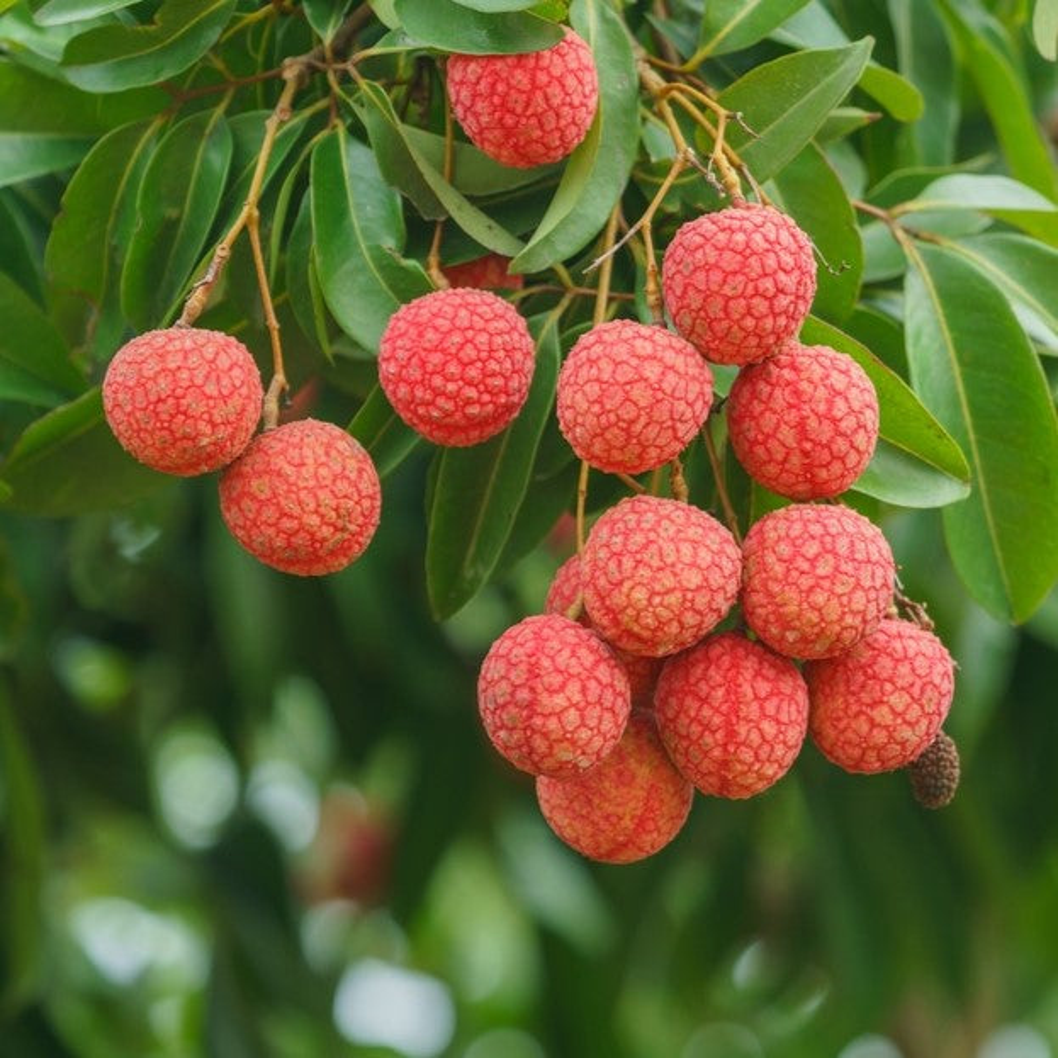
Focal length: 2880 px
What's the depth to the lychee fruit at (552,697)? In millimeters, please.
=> 569 mm.
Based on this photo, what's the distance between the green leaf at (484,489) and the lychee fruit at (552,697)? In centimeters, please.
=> 9.5 cm.
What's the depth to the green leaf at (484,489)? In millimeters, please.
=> 653 mm.
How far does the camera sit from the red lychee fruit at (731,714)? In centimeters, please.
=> 57.4 cm.
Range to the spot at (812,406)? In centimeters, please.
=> 57.6 cm.
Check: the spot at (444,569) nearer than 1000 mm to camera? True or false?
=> True.
